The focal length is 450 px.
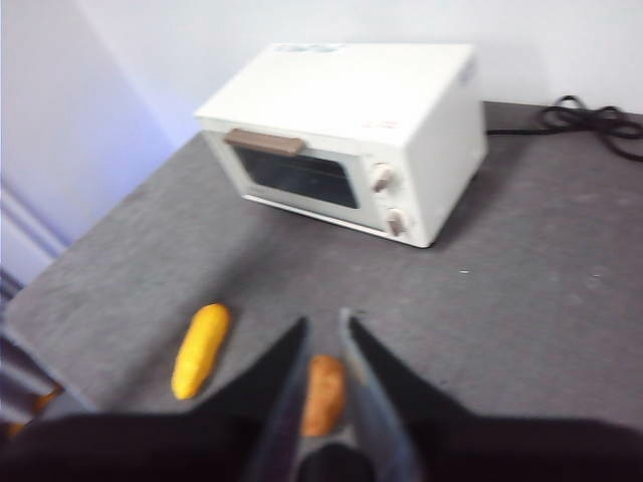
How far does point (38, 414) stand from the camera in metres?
1.677

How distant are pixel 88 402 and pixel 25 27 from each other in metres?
1.141

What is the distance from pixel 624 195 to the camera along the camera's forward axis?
601 millimetres

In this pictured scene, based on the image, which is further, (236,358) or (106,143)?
(106,143)

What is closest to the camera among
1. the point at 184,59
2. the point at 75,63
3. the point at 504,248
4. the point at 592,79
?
the point at 504,248

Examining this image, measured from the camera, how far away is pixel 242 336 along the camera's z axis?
2.079 feet

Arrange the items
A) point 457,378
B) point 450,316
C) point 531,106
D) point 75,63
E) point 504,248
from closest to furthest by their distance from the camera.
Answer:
point 457,378
point 450,316
point 504,248
point 531,106
point 75,63

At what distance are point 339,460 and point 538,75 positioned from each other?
0.775 m

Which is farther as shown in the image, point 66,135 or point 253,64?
point 66,135

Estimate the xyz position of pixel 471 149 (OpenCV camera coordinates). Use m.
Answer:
(0.200, -0.128, 0.640)

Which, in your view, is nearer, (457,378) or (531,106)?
(457,378)

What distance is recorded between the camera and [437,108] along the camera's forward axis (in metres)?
0.529

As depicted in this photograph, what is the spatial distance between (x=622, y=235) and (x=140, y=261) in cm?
74.4

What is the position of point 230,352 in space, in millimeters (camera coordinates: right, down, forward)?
(-136, 156, 622)

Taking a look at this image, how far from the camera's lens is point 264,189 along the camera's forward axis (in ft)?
2.463

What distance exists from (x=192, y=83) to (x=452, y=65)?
3.122 ft

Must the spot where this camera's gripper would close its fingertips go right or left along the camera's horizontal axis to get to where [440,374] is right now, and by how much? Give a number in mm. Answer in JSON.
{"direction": "right", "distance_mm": 126}

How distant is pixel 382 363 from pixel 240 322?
576mm

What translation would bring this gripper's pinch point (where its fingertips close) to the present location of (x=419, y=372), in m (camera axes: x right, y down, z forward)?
(0.104, 0.127, 0.391)

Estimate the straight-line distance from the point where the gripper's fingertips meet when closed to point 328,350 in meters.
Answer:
0.460

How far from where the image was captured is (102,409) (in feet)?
2.039

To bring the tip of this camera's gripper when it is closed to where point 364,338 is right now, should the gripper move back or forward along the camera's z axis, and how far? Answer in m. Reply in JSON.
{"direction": "back", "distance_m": 0.020}

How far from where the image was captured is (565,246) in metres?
0.577

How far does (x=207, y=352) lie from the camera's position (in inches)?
23.78

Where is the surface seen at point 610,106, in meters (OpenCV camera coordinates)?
(0.429, -0.203, 0.695)

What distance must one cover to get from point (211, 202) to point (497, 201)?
0.514 m

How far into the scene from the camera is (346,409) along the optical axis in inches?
20.51
